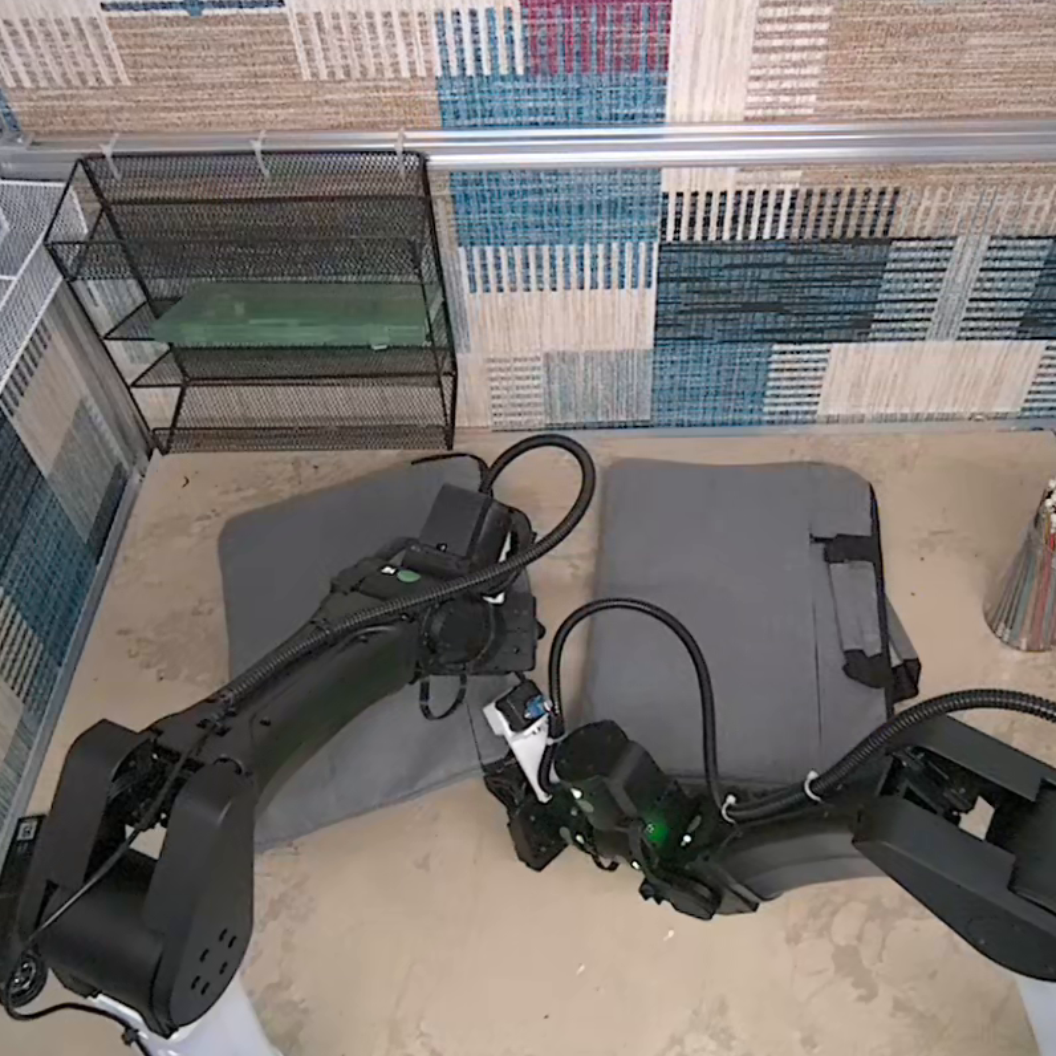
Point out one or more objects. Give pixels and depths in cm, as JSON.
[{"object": "green tray on shelf", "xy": [301, 317], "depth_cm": 95.1}, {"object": "black wire mesh shelf", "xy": [254, 300], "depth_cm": 99.6}]
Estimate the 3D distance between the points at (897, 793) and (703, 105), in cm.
67.8
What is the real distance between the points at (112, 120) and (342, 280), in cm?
26.3
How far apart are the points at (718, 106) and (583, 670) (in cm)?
56.1
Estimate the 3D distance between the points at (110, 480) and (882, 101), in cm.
96.2
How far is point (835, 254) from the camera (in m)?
1.09
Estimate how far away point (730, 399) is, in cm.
124.5
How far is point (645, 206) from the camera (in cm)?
104.2
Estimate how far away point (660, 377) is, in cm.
121.6
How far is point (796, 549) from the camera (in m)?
1.07
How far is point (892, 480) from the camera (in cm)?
119.5
